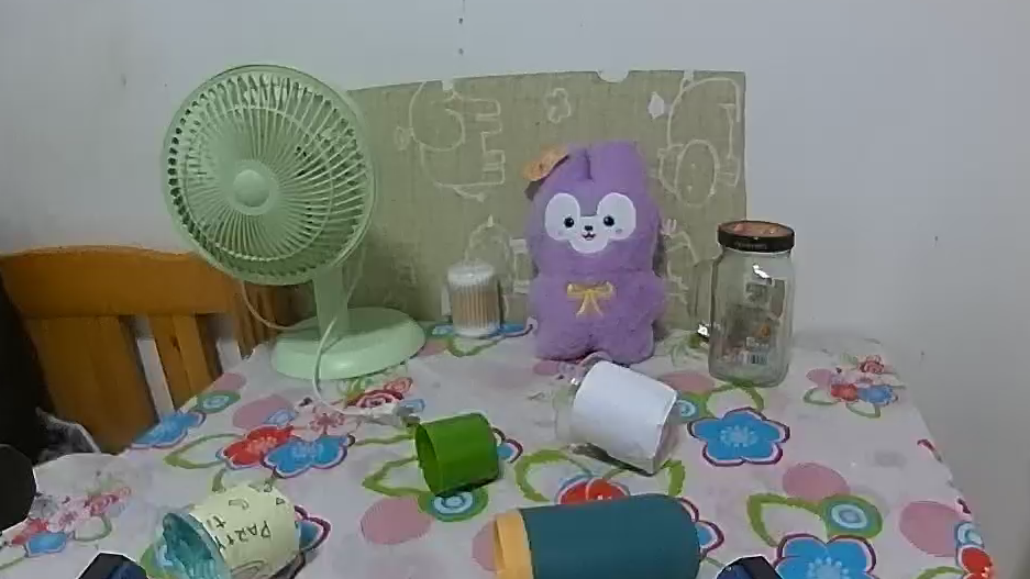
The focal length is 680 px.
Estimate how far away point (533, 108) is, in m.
0.681
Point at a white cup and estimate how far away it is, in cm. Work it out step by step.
Position in the image: (618, 412)
Edge pixels: (604, 458), (636, 371)
Apparent span = sqrt((636 - 604)^2 + (458 - 371)^2) = 93 px
Real span: about 6.7 cm
Distance = focal length * real span / apparent span = 680 * 6.7 / 93 = 49.0 cm
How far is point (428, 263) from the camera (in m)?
0.794
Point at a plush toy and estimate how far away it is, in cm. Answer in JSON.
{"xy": [594, 264], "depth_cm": 62.8}
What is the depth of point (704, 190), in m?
0.652
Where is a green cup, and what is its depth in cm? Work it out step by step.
Position in the image: (460, 452)
Edge pixels: (450, 417), (464, 487)
Apparent span = sqrt((464 - 450)^2 + (487 - 417)^2) = 71 px
Real span: about 5.1 cm
Distance = focal length * real span / apparent span = 680 * 5.1 / 71 = 48.8 cm
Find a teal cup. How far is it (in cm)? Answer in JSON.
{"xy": [594, 561], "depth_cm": 33.2}
